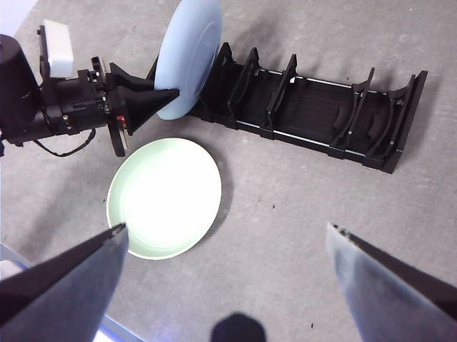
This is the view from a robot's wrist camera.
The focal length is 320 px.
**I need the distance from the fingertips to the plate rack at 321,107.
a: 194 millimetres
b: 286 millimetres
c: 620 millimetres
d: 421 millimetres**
d

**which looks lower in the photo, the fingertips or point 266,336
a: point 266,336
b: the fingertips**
a

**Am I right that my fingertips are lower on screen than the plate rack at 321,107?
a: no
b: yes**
b

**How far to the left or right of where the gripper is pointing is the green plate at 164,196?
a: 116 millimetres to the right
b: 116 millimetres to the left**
b

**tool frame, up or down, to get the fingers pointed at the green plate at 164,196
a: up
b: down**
b

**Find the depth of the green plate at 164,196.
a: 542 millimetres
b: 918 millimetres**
a

